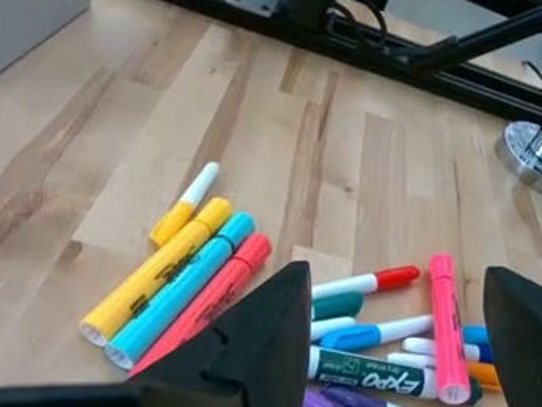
What depth would a depth sensor at the camera report for point (333, 249)?

~14.3 in

Tell me if point (281, 35) is nearer to the camera than 10 in. Return a boolean.

false

closer to camera: point (51, 57) or point (325, 396)?

point (325, 396)

Quick one: point (366, 57) or point (104, 145), which is farther out from the camera?

point (366, 57)

How far off is point (461, 382) from whoever took this picture?

~10.6 in

